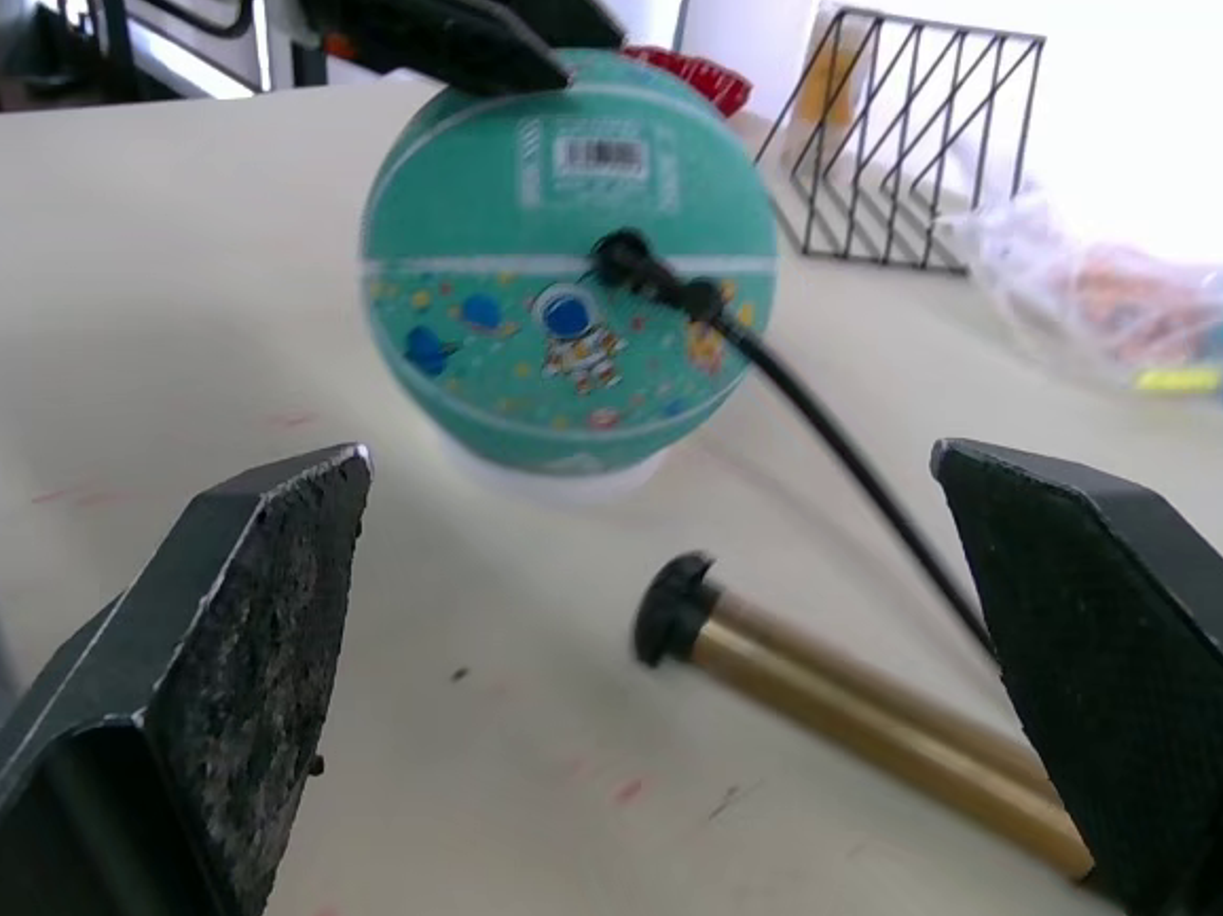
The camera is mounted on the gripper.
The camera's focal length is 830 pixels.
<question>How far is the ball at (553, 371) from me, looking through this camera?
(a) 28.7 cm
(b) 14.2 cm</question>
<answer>(a) 28.7 cm</answer>
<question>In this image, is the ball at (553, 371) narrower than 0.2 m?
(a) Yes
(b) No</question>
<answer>(a) Yes</answer>
